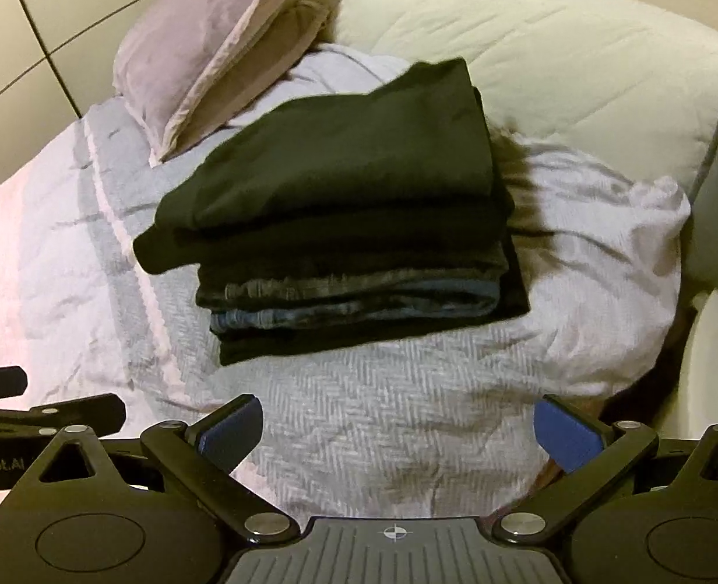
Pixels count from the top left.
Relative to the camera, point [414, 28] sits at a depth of 573 mm.
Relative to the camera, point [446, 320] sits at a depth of 404 mm.
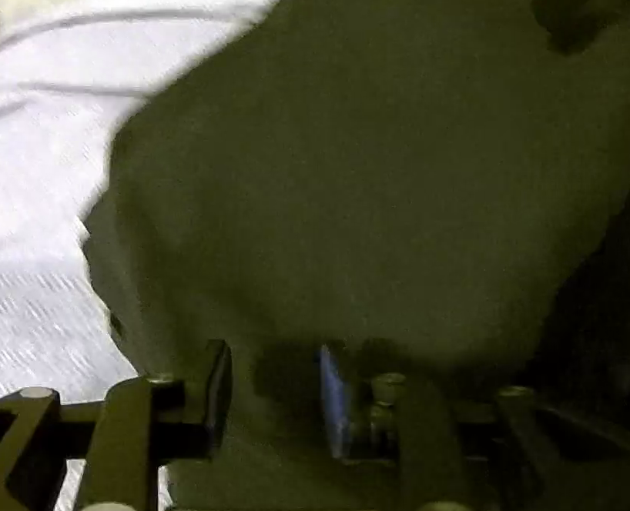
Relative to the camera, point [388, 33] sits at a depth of 219 mm.
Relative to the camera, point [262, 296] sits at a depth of 181 mm.
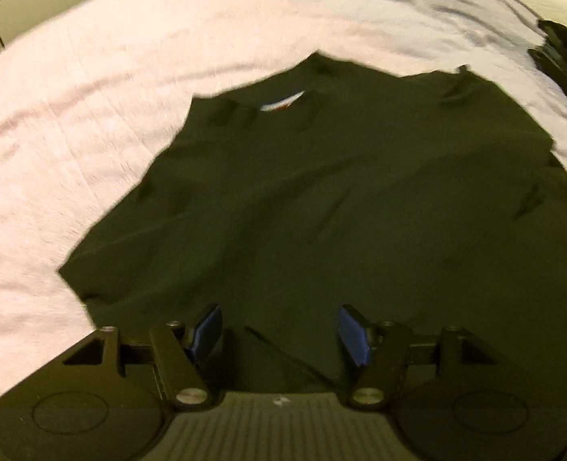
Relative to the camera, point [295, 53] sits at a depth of 351 mm.
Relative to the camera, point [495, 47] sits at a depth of 428 mm.
